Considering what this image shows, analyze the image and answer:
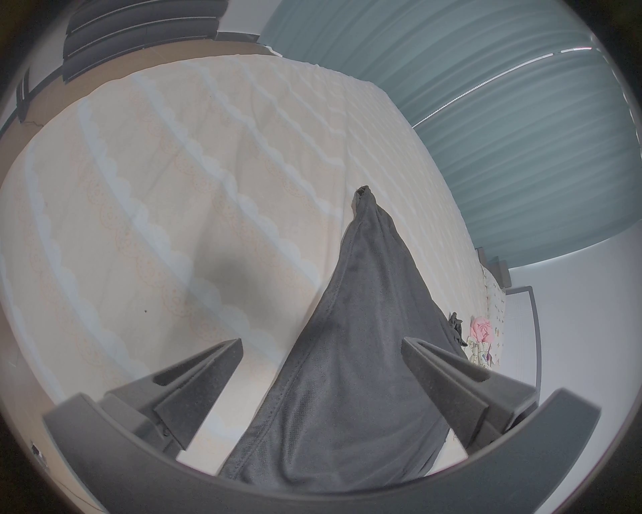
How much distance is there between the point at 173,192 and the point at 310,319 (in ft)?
0.524

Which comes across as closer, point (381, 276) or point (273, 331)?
point (273, 331)

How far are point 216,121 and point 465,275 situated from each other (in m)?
0.953

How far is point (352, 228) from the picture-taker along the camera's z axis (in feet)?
0.698

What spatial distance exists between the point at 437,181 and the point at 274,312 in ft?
3.114

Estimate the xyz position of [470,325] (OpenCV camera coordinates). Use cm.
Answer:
(63.1, 28.3, 55.3)

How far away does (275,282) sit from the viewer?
0.147 metres

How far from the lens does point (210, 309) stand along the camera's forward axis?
111 millimetres

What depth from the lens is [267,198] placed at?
0.162 m

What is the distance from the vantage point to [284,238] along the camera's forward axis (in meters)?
0.162

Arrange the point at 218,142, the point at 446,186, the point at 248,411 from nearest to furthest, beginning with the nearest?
the point at 248,411
the point at 218,142
the point at 446,186

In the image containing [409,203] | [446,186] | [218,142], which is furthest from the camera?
[446,186]

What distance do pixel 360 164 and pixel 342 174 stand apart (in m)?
0.075

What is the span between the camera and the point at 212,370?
6.1cm

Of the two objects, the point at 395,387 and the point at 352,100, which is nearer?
the point at 395,387

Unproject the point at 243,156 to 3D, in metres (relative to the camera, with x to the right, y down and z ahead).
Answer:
(-0.079, -0.104, 0.156)

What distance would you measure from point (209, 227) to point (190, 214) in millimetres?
19

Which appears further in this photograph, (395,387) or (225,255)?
(395,387)

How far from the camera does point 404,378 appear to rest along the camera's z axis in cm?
21.4

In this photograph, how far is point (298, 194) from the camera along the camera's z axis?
0.186 meters

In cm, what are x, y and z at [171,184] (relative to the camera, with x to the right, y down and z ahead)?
(-12.3, -6.0, 11.0)

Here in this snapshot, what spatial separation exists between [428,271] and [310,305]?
31.4cm

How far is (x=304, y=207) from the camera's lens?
0.612ft
